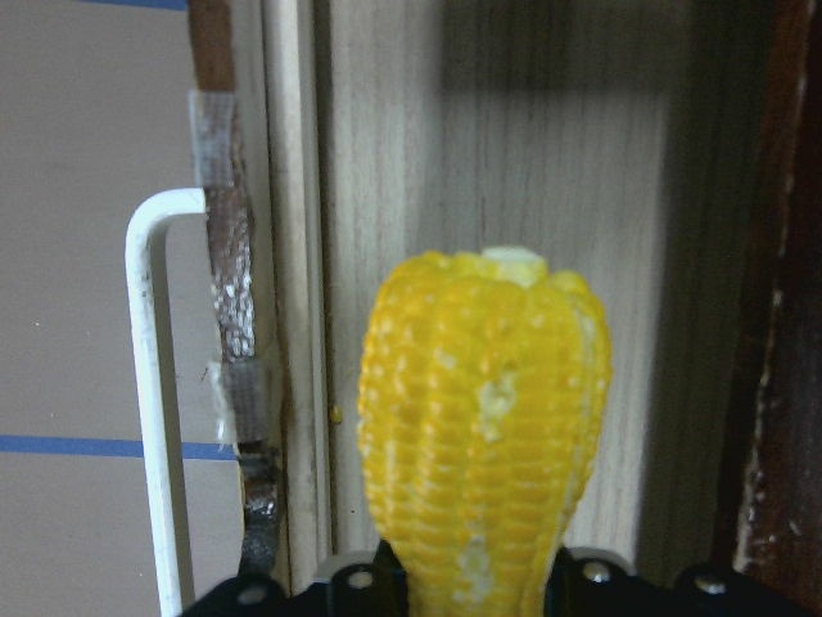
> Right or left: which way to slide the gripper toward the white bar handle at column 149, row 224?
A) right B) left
B) left
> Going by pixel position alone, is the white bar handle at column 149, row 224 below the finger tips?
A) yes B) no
B) no
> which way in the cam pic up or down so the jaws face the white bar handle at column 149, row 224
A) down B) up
B) up
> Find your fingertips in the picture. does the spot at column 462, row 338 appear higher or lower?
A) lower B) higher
B) higher
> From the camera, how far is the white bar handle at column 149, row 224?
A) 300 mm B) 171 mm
B) 171 mm
